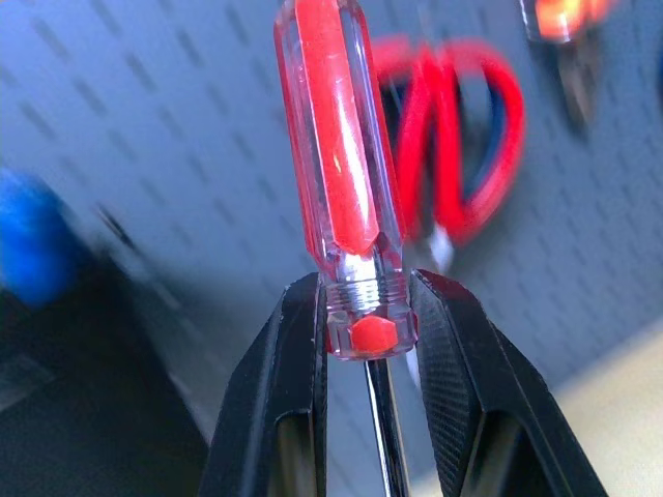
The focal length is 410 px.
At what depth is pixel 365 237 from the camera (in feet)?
0.328

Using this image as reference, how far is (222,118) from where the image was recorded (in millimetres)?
219

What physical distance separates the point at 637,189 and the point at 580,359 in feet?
0.460

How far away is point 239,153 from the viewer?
0.225 metres

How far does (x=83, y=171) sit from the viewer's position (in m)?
0.211

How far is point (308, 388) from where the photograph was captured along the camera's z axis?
0.063 metres

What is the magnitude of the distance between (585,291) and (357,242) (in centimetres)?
28.7

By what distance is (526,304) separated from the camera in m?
0.302

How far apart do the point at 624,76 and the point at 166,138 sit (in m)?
0.290

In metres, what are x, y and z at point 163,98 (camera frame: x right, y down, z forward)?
(-0.087, -0.078, 0.211)

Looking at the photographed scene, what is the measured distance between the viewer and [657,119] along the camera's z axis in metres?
0.282

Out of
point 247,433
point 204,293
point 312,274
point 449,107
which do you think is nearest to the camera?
point 247,433

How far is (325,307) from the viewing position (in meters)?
0.092

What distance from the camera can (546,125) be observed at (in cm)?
26.2

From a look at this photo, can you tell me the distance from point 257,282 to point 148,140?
9.8 cm

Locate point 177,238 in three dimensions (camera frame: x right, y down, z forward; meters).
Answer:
(-0.086, -0.006, 0.229)

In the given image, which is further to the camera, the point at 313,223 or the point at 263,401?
the point at 313,223

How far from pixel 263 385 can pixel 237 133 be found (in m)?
0.183

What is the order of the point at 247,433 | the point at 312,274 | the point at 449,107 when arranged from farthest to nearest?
the point at 449,107 > the point at 312,274 > the point at 247,433

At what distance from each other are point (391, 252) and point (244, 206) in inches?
5.82

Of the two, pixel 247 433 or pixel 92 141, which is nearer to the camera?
pixel 247 433

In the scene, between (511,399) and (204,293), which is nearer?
(511,399)

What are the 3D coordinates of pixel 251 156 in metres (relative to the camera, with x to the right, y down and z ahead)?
(-0.044, -0.051, 0.227)
